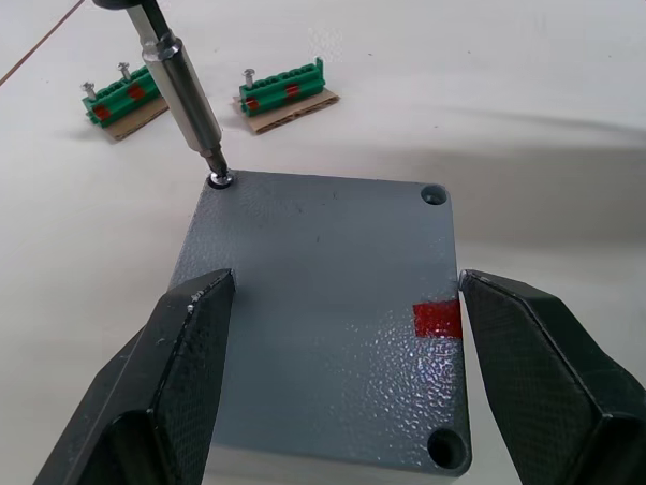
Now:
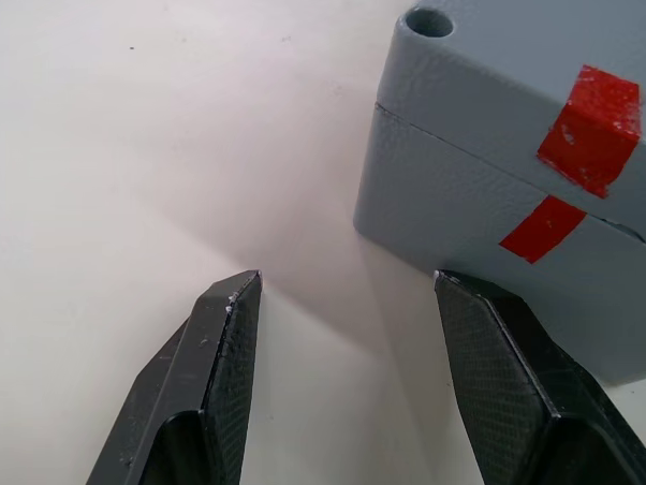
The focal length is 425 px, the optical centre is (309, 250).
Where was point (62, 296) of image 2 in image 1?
out of view
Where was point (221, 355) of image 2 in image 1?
on the gripper
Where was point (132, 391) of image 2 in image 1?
on the gripper
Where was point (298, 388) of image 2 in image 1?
out of view
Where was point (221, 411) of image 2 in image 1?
on the gripper
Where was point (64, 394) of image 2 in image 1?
out of view
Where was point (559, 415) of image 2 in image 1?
on the gripper
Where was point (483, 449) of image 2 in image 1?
on the gripper
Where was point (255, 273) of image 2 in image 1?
on the gripper
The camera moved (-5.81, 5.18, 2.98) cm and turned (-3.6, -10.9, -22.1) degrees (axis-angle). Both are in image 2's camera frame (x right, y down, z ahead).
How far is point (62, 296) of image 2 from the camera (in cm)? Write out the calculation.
In image 1: out of view, so can't triangulate
Depth ≈ 10.0 cm
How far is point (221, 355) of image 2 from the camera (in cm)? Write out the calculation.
In image 1: it moves with the camera, so can't triangulate
Depth ≈ 6.4 cm
